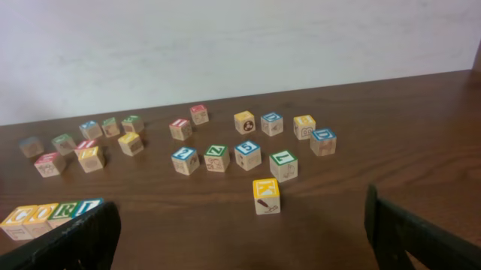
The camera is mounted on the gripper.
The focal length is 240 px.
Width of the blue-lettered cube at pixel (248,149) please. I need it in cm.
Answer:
4.2 cm.
